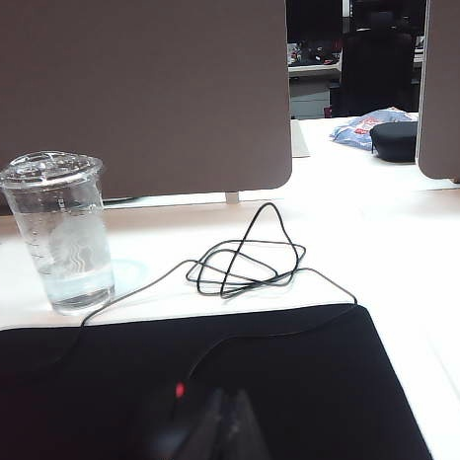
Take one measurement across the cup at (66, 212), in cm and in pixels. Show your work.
Real size ≈ 16.4 cm
Edge pixels: (38, 152), (108, 301)
Size in pixels = √((108 - 38)² + (301 - 152)²) = 165 px
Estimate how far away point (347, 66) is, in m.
2.69
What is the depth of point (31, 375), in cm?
36.8
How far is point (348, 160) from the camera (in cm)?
94.7
